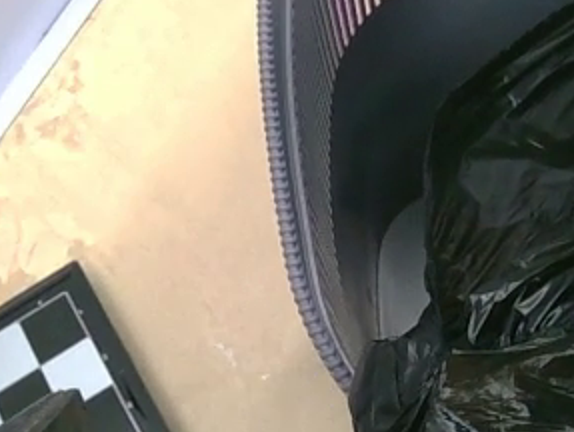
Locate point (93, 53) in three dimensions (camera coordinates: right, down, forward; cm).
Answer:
(-14.6, -12.1, 59.5)

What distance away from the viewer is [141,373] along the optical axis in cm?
48.8

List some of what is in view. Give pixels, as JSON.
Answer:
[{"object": "bin", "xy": [321, 95]}]

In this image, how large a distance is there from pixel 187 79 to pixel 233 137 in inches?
2.43

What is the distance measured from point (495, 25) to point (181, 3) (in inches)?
11.68

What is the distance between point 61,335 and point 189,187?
131mm

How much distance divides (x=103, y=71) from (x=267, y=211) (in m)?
0.17

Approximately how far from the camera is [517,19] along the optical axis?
1.225 feet

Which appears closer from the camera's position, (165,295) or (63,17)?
(165,295)

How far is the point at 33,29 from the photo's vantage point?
2.001ft

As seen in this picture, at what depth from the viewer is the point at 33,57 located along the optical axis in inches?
23.76

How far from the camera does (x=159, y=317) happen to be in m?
0.50

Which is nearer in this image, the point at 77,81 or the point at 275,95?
the point at 275,95

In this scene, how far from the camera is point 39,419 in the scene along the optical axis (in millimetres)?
122

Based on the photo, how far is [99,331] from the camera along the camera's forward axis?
0.48 m

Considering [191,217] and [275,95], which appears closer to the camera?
[275,95]

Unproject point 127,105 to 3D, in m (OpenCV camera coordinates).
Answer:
(-0.116, -0.079, 0.572)

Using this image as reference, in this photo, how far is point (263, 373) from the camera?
47.8 cm
